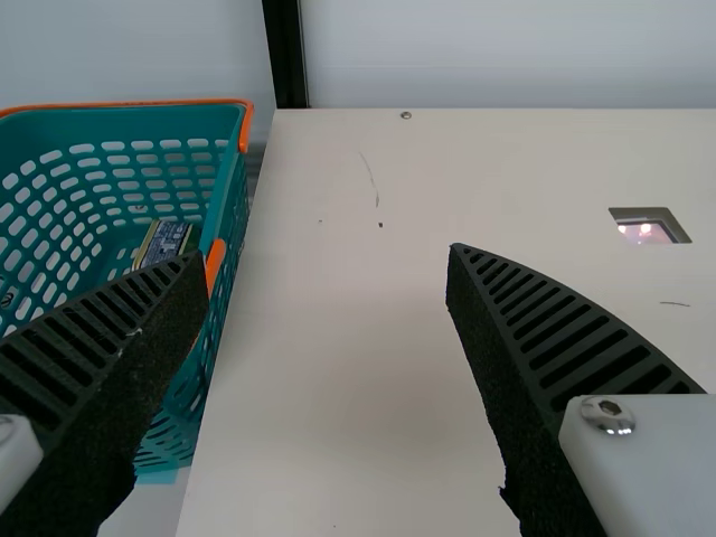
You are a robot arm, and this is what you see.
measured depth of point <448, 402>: 31 cm
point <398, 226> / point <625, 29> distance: 42 cm
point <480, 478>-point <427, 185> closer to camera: Point <480, 478>
